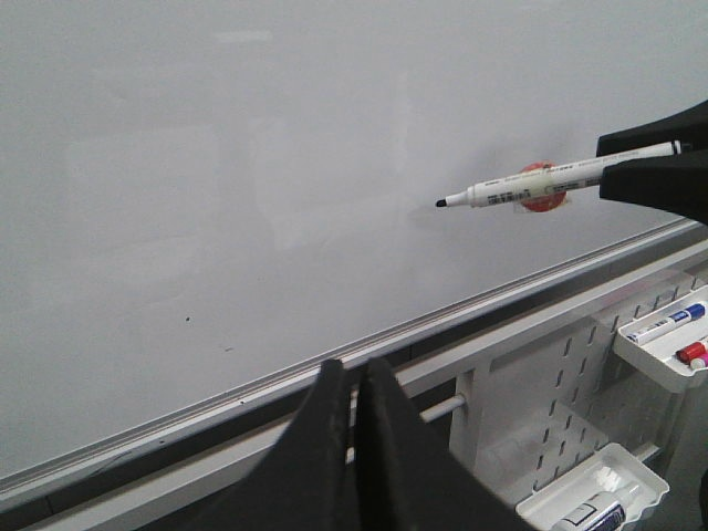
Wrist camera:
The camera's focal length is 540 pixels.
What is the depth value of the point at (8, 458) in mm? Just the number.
274
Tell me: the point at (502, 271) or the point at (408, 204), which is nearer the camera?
point at (408, 204)
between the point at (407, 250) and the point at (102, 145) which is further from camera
point at (407, 250)
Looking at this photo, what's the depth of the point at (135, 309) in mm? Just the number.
278
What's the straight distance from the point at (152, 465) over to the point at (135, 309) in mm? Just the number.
113
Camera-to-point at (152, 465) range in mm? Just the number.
330
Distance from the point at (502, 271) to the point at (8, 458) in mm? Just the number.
343
